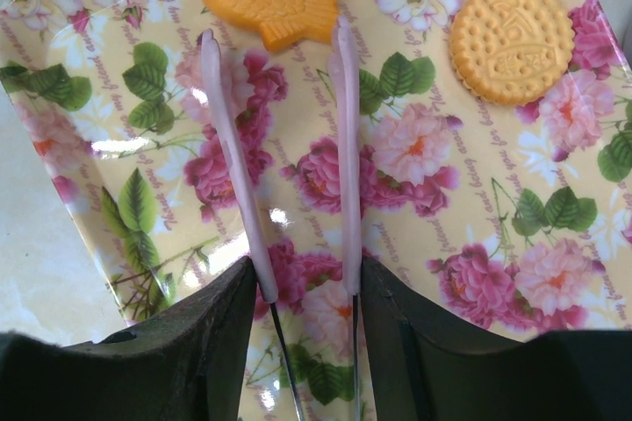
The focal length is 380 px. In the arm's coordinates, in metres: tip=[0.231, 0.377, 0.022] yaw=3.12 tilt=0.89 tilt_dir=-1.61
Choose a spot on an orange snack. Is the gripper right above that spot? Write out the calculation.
Orange snack: pixel (512, 44)
Going straight down, the gripper lands at: (309, 264)
Gap right in the picture: about 0.076 m
Gap up in the picture: about 0.086 m
Picture right, in the arm's axes = (cos(yaw), sin(yaw)) = (cos(3.12), sin(3.12)) = (-1.000, 0.022)
Picture up, in the arm's axes = (-sin(yaw), cos(yaw)) = (-0.022, -1.000)
Move = gap right * picture right + gap up * picture up = 0.076 * (-1.000, 0.022) + 0.086 * (-0.022, -1.000) = (-0.078, -0.084) m
Target = tip + move = (0.231, 0.377) + (-0.078, -0.084) = (0.153, 0.293) m
Distance to move = sqrt((-0.078)^2 + (-0.084)^2) = 0.115 m
Lined up (within 0.02 m)? 0.115 >= 0.02, so no
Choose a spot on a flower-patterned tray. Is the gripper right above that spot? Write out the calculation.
Flower-patterned tray: pixel (527, 210)
Going straight down, the gripper lands at: (309, 264)
Gap right in the picture: about 0.090 m
Gap up in the picture: about 0.023 m
Picture right, in the arm's axes = (cos(yaw), sin(yaw)) = (cos(3.12), sin(3.12)) = (-1.000, 0.022)
Picture up, in the arm's axes = (-sin(yaw), cos(yaw)) = (-0.022, -1.000)
Move = gap right * picture right + gap up * picture up = 0.090 * (-1.000, 0.022) + 0.023 * (-0.022, -1.000) = (-0.091, -0.021) m
Target = tip + move = (0.231, 0.377) + (-0.091, -0.021) = (0.140, 0.356) m
Distance to move = sqrt((-0.091)^2 + (-0.021)^2) = 0.093 m
Lined up (within 0.02 m)? 0.093 >= 0.02, so no
